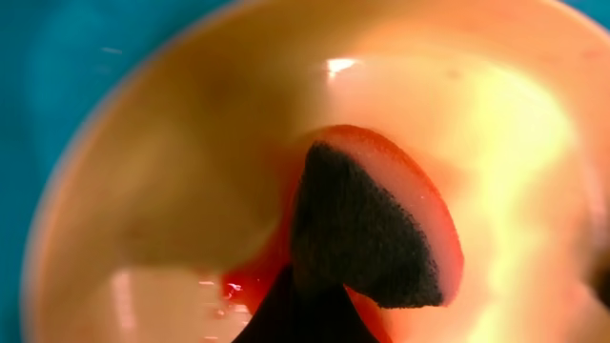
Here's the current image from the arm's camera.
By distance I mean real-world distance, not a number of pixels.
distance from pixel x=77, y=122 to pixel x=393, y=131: 89 mm
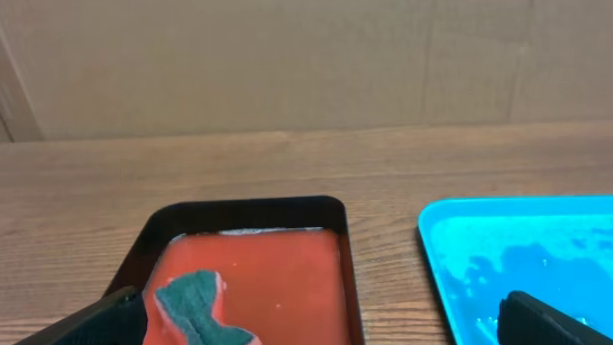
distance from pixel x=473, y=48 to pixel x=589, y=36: 180 mm
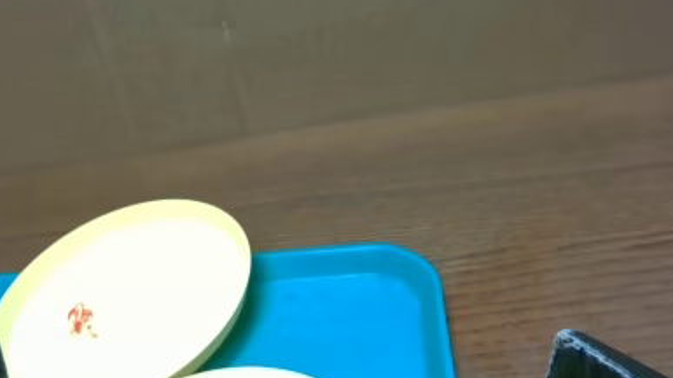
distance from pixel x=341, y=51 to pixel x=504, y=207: 256 mm
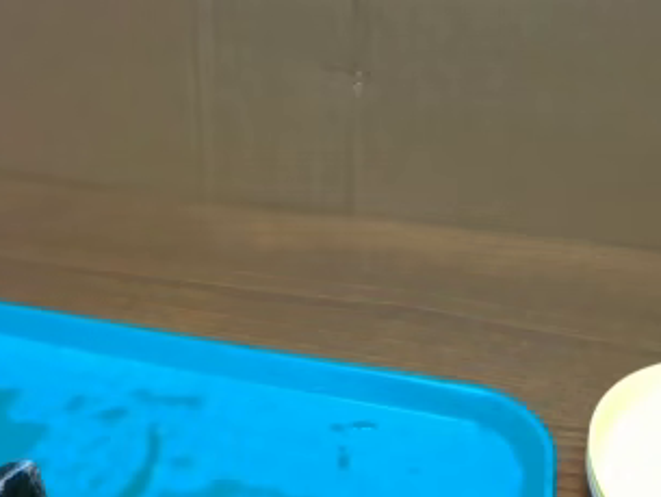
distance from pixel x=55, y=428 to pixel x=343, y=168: 352 mm
